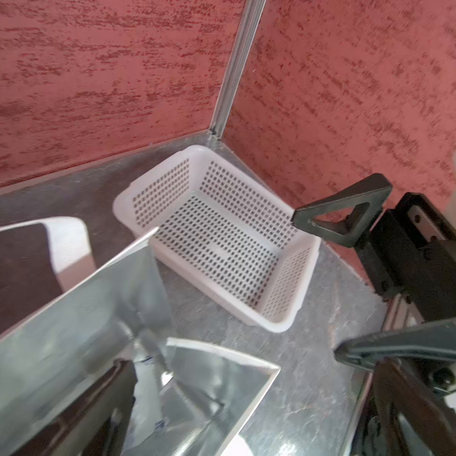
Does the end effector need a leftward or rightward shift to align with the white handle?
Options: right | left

left

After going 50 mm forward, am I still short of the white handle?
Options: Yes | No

Yes

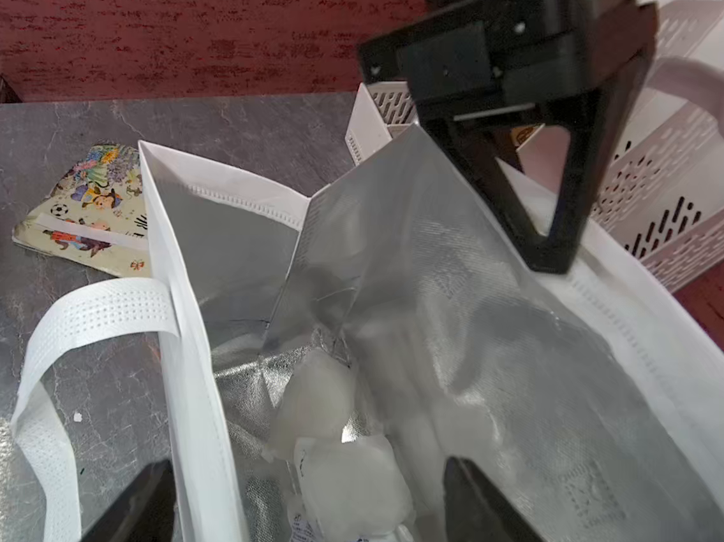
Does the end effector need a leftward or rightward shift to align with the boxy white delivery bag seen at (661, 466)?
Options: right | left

right

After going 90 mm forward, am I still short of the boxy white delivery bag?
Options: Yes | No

No

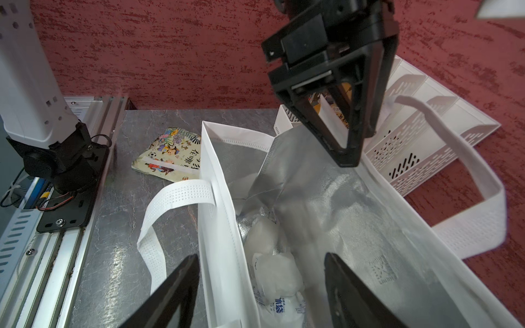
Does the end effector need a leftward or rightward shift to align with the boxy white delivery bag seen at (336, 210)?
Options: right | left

right

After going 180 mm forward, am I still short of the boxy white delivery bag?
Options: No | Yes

No

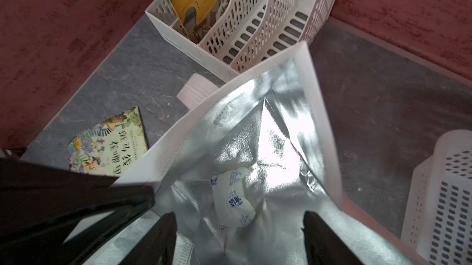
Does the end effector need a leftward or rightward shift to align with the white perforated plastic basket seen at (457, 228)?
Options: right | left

right

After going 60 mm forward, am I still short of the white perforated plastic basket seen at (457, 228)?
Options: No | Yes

Yes

